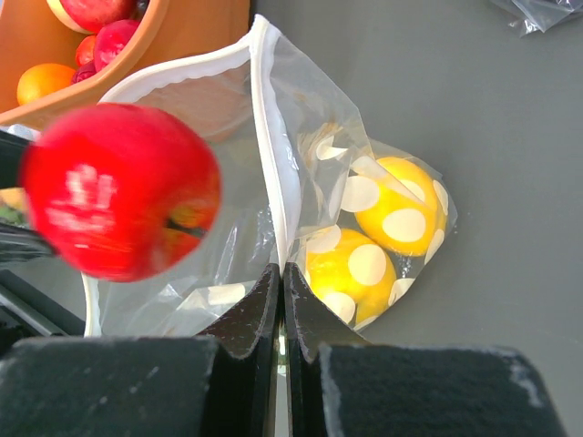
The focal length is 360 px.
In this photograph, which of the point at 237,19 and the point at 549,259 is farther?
the point at 237,19

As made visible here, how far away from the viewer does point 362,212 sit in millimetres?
252

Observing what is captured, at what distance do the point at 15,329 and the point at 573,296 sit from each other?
669mm

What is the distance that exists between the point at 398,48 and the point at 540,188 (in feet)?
0.64

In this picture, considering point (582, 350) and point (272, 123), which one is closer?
point (272, 123)

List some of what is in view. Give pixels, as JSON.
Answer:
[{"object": "bag", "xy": [310, 182]}]

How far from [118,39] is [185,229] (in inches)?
9.78

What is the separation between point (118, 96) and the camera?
164 millimetres

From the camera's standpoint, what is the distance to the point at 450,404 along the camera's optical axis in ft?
0.10

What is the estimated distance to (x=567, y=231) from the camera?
10.40 inches

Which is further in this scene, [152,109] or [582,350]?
[582,350]

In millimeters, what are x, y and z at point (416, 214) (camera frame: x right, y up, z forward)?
(88, 5, 251)

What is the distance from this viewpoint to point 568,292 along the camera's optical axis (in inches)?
10.06

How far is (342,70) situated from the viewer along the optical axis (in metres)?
0.39

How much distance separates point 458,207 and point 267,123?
228mm

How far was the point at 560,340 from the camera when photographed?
0.825 feet

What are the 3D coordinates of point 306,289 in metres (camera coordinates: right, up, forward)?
(0.005, -0.021, 0.111)

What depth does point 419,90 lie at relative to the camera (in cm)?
34.2
